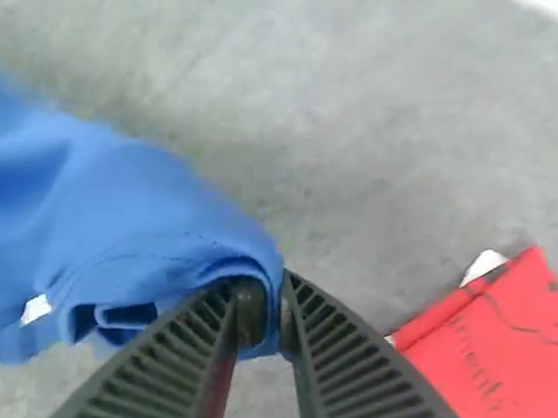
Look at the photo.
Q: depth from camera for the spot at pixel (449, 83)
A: Roughly 422 mm
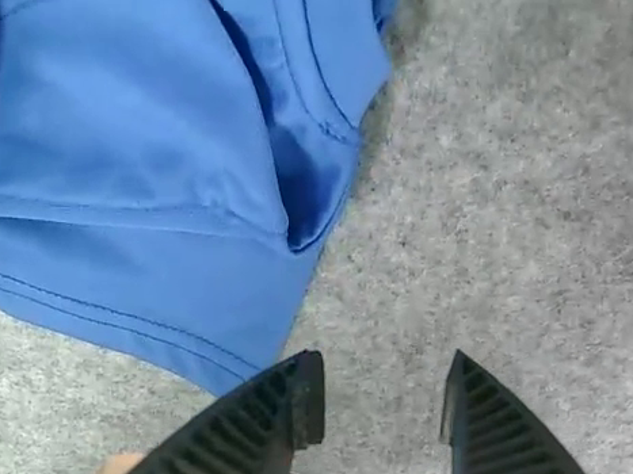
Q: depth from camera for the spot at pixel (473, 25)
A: Roughly 186 mm
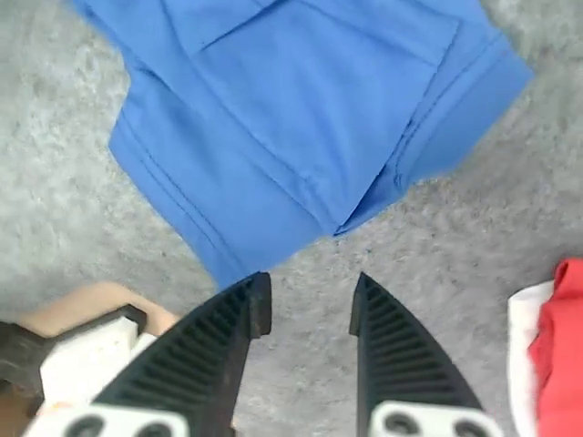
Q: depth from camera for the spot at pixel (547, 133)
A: Roughly 218 mm
